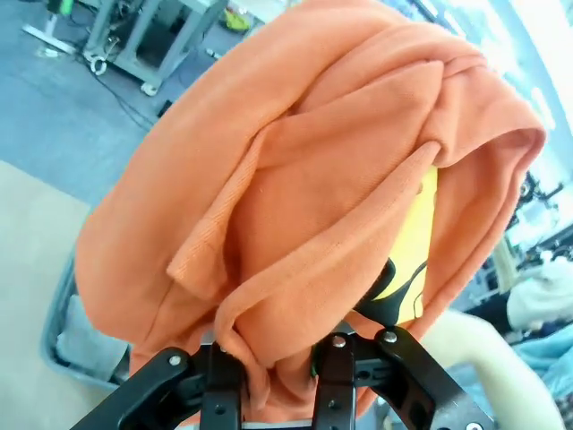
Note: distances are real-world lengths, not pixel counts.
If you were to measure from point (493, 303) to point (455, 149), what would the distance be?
268.6 centimetres

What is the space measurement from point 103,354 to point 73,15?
8.212 ft

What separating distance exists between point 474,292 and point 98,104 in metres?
4.445

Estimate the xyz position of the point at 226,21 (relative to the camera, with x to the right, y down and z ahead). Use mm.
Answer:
(-608, -2065, 2842)

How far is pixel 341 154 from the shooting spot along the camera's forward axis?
89mm

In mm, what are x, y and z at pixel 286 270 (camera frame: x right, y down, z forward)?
(0, 13, 89)

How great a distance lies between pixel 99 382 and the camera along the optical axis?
0.259 meters

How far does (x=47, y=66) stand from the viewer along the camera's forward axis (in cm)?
142.5

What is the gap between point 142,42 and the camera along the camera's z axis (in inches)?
67.54

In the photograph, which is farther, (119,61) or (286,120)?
(119,61)

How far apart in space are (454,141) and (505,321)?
2574 millimetres

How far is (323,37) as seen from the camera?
3.48 inches

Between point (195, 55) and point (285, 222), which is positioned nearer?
point (285, 222)

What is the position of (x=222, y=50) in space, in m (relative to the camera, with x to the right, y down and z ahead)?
(-0.560, -1.540, 2.570)

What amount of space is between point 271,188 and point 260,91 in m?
0.029

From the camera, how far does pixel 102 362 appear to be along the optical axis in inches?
11.75

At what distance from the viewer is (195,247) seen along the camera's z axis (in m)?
0.096

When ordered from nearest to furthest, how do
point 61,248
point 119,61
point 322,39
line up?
point 322,39
point 61,248
point 119,61

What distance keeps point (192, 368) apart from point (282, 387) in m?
0.035

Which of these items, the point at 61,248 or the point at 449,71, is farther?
the point at 61,248

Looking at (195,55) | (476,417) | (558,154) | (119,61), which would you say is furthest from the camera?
(558,154)

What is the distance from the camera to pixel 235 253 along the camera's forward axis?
107 millimetres

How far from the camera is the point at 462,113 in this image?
3.28 inches
